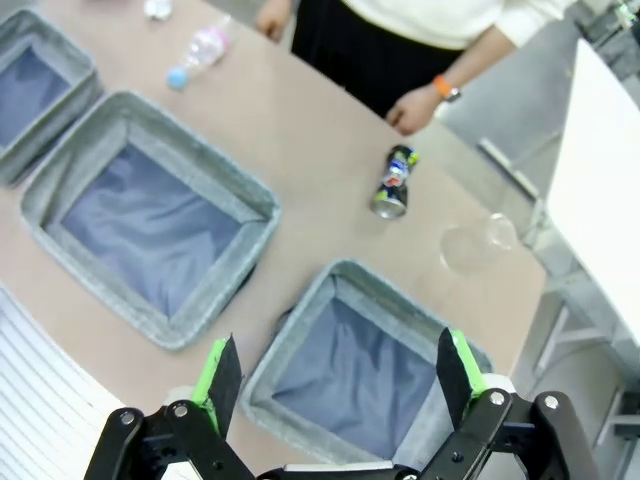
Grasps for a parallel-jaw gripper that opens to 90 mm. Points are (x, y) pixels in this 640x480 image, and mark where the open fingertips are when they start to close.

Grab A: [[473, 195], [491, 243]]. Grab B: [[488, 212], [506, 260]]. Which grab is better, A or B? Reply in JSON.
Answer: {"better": "B", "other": "finger_hits_object"}

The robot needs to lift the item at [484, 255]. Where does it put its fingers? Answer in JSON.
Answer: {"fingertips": [[472, 215], [507, 256]]}

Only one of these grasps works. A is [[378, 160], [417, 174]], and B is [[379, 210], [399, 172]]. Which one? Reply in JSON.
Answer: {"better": "A", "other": "finger_hits_object"}

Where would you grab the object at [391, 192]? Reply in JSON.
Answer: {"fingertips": [[366, 177], [412, 196]]}

